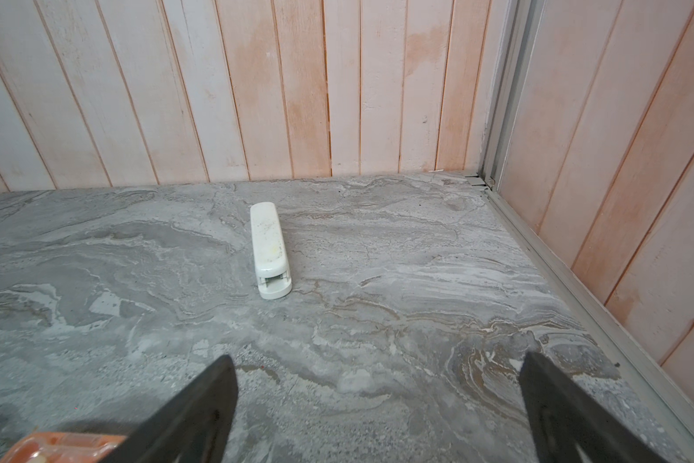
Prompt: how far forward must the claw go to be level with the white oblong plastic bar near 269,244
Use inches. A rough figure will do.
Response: Approximately 7 inches

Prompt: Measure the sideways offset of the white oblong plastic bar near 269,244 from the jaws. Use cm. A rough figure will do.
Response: Left: 11 centimetres

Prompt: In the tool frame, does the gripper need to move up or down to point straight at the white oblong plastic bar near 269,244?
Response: Down

